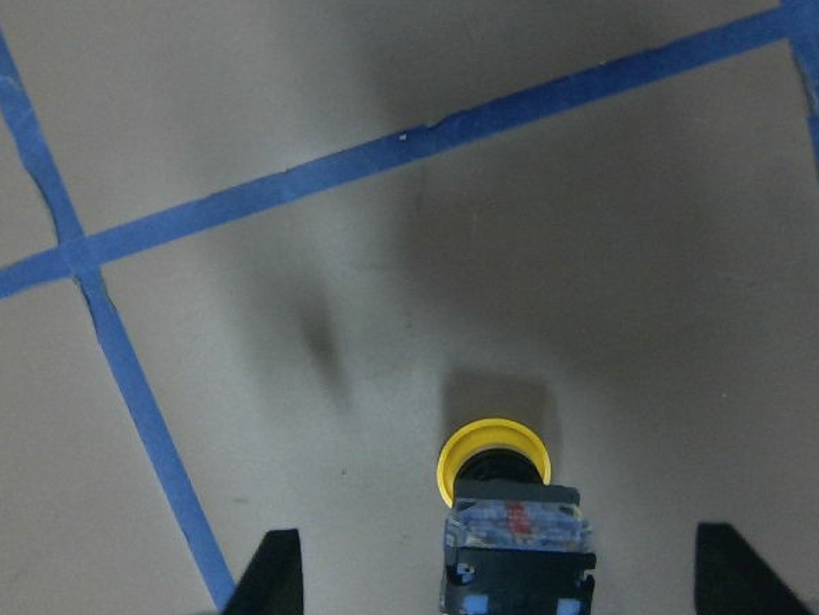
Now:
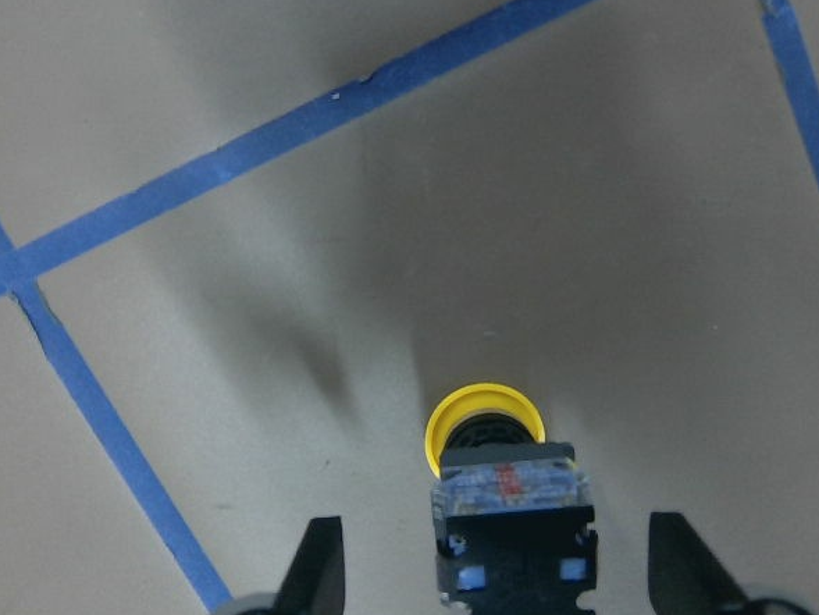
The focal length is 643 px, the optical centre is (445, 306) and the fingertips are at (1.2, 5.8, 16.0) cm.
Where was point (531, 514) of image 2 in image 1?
[537, 554]
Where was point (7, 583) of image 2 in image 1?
[28, 546]
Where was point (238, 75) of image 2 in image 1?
[316, 107]
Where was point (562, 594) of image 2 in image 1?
out of view
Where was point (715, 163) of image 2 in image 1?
[745, 245]
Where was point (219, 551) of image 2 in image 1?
[229, 542]
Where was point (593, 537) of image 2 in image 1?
[589, 582]
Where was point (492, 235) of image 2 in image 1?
[528, 283]
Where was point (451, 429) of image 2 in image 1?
[465, 458]
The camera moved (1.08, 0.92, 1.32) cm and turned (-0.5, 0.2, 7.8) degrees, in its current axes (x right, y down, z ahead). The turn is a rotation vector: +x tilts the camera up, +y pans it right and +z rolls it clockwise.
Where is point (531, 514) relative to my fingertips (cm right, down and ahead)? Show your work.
Same point in image 1: (537, 554)
Lens distortion: small
Corrected for the turn = (537, 554) rotated by (0.5, -0.2, -7.8) degrees = (567, 533)
Parallax in x = 567 - 531 = 36 px
Pixels from centre = 567 - 445 = 122 px
Depth = (focal length * move right - pixels from centre * move ahead) / parallax = (643 * 1.08 - 122 * 1.32) / 36 = (694.44 - 161.04) / 36 = 533.4 / 36 = 14.8 cm
Right of the camera = (x - centre x) * depth / focal length = (531 - 445) * 14.8 / 643 = 2.0 cm
Down from the camera = (y - centre y) * depth / focal length = (514 - 306) * 14.8 / 643 = 4.8 cm
Offset = (right, down, depth) - fingertips = (2.0, 4.8, 14.8) - (1.2, 5.8, 16.0) = (0.8, -1.0, -1.2) cm
Between the fingers? maybe
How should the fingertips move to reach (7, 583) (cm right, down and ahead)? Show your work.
Same point in image 1: (28, 546)
Lens distortion: small
Corrected for the turn = (28, 546) rotated by (0.5, -0.2, -7.8) degrees = (62, 595)
Parallax in x = 62 - 7 = 55 px
Pixels from centre = 62 - 445 = -383 px
Depth = (focal length * move right - pixels from centre * move ahead) / parallax = (643 * 1.08 - (-383) * 1.32) / 55 = (694.44 - (-505.56)) / 55 = 1200 / 55 = 21.8 cm
Right of the camera ~ -15.0 cm
Down from the camera ~ 9.5 cm
Offset = (right, down, depth) - fingertips = (-15.0, 9.5, 21.8) - (1.2, 5.8, 16.0) = (-16.2, 3.7, 5.8) cm
Between the fingers? no
